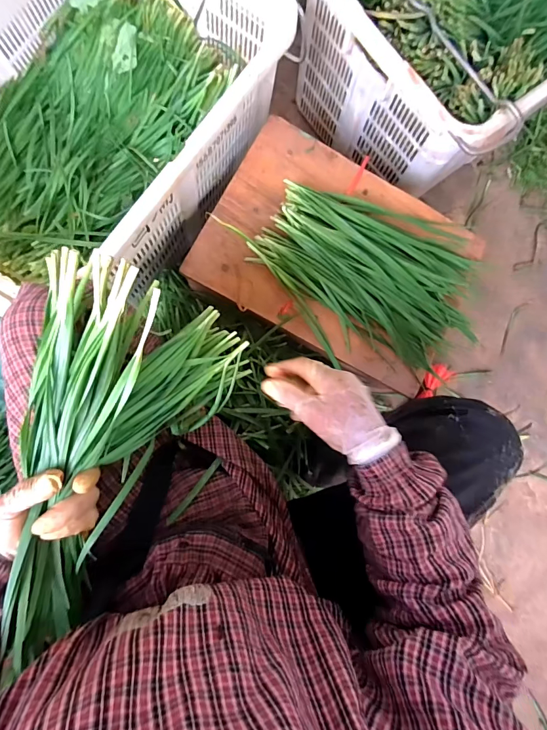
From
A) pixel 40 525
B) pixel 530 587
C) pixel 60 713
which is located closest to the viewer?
pixel 60 713

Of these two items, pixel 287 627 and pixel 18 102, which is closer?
pixel 287 627

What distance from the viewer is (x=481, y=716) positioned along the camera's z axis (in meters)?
0.29

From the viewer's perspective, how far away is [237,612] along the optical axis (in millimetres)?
321

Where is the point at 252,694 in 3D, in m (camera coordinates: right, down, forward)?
(-0.014, 0.226, 0.260)

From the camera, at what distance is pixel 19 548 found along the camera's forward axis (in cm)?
34.4

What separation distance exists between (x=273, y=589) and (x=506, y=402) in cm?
81.6

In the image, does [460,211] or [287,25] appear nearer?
[287,25]

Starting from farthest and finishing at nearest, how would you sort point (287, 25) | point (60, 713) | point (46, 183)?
point (46, 183) > point (287, 25) > point (60, 713)

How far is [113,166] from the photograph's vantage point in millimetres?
721

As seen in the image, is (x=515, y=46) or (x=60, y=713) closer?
(x=60, y=713)

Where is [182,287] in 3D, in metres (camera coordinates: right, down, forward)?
(-0.188, -0.160, 0.768)

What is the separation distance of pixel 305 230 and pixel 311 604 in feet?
1.67

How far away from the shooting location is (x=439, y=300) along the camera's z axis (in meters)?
0.63

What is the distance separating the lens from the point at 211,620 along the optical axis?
1.003 feet

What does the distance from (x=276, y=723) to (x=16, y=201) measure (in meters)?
0.83

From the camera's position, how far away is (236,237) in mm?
615

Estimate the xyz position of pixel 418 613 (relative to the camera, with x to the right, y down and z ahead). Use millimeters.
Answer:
(133, 227, 345)

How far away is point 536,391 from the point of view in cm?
92.7

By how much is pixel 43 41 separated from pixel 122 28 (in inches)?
6.21

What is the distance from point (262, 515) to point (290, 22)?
0.75 m

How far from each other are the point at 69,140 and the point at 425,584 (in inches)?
35.66

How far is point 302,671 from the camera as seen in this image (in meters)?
0.31
